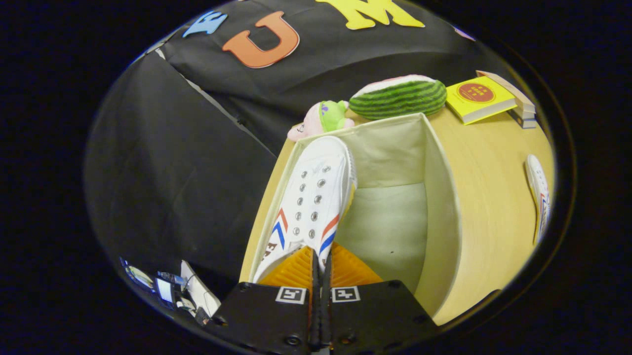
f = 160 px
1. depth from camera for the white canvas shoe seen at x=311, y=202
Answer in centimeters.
around 14.6 cm
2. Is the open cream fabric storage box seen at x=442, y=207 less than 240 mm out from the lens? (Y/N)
Y
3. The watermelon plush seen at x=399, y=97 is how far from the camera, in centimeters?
around 30.0 cm
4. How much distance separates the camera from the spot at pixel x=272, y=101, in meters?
around 0.625 m
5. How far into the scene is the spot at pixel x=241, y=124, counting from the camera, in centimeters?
around 76.0 cm
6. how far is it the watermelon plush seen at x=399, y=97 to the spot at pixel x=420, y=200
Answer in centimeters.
around 28.0 cm
